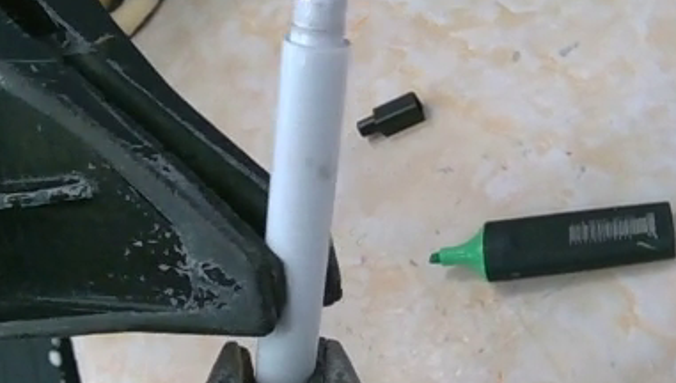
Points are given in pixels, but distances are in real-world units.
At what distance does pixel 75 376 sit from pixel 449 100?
0.841 ft

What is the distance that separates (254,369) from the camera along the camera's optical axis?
0.12m

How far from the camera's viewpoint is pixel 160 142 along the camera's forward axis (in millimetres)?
125

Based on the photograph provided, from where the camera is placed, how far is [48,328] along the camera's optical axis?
0.417 feet

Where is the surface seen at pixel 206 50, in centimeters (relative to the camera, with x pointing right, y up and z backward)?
(-8.8, 9.3, -51.8)

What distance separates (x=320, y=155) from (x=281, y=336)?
0.101 feet

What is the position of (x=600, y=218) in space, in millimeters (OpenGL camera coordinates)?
(104, -11, -308)

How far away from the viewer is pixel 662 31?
35.5 cm

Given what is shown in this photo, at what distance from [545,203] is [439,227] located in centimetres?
4.9

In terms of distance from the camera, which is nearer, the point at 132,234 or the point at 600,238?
the point at 132,234

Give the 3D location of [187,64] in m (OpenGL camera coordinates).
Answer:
(-0.102, 0.084, -0.519)

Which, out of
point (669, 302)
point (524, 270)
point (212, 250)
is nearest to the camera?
point (212, 250)

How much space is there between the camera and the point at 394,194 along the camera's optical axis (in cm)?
38.1

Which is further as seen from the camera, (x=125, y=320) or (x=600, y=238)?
(x=600, y=238)

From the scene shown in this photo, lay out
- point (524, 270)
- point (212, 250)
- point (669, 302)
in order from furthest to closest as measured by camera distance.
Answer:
1. point (524, 270)
2. point (669, 302)
3. point (212, 250)

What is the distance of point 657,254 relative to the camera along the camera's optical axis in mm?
294

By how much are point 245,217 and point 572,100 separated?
272mm

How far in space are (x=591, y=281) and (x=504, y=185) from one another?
0.06 meters

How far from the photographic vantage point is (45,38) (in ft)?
0.43

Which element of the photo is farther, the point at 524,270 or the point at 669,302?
the point at 524,270

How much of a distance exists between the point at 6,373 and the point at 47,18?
37.8 centimetres

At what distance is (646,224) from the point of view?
29.9 cm

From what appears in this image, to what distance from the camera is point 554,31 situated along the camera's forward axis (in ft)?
1.26
